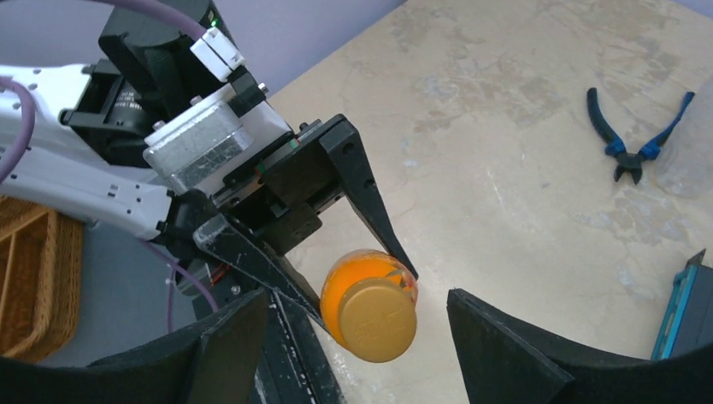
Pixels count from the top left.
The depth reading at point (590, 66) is 53.9 centimetres.
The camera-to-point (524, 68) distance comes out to 57.7 centimetres.
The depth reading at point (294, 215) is 26.2 centimetres.
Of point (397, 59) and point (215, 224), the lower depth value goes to point (215, 224).
